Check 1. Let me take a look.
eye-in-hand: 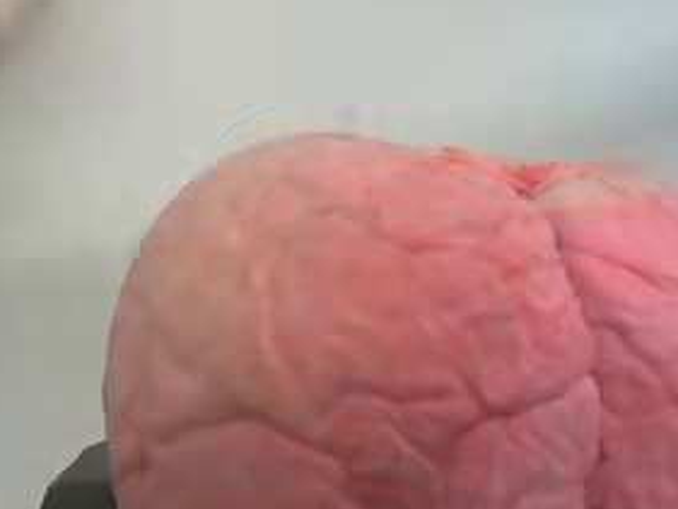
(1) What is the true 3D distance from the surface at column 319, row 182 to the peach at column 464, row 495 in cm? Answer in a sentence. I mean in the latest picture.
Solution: The distance is about 2.4 centimeters.
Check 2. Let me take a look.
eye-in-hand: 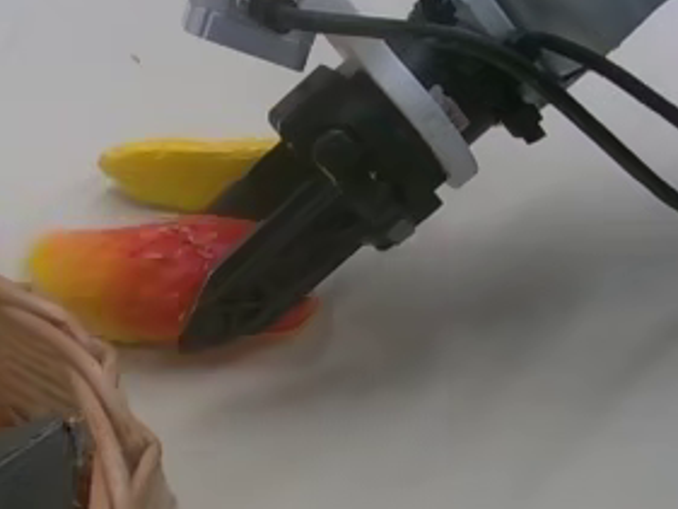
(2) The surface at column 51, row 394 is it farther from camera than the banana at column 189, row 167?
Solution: no
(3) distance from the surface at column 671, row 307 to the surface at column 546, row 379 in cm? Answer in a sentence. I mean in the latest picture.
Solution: They're about 6.3 centimeters apart.
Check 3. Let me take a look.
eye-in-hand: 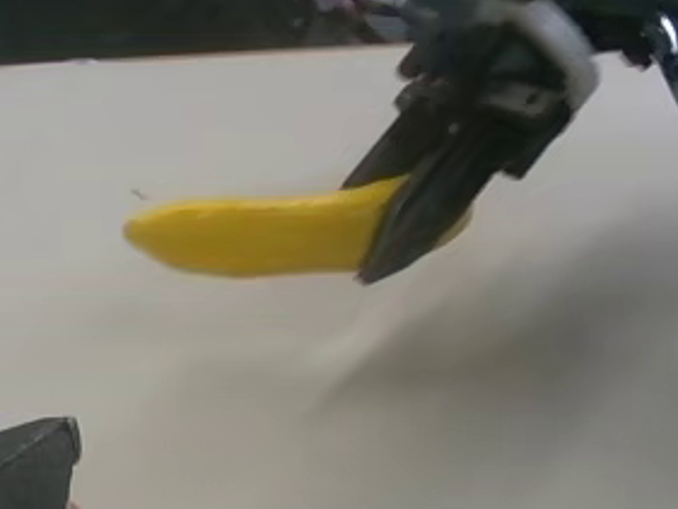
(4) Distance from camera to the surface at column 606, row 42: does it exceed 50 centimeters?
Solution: no
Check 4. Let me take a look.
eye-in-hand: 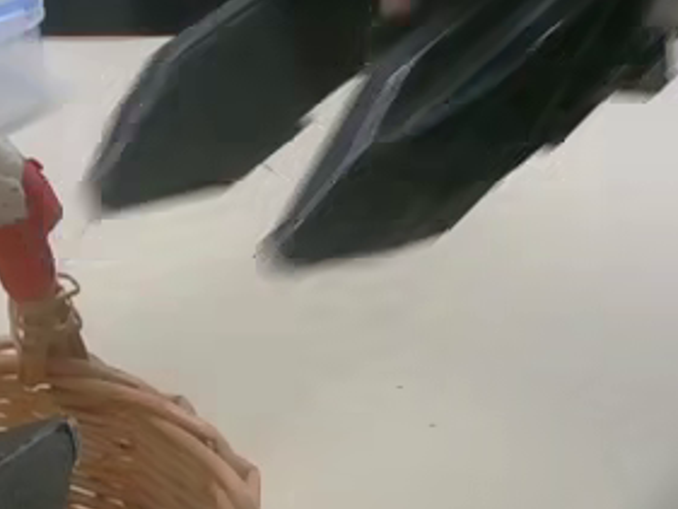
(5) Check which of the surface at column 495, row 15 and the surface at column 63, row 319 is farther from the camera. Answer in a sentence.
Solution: The more distant is the surface at column 63, row 319.
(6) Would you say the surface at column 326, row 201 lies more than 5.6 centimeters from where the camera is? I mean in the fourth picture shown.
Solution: yes
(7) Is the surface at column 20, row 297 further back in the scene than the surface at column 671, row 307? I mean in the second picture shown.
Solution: no
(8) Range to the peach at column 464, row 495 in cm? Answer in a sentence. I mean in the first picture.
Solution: Its depth is about 5.7 centimeters.
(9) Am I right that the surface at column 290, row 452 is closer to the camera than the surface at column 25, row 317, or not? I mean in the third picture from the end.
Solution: no
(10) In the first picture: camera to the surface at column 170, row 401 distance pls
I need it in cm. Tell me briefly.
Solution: 6.2 centimeters or so.
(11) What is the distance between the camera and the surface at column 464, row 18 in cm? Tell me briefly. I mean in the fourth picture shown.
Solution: Maybe 14.7 centimeters.
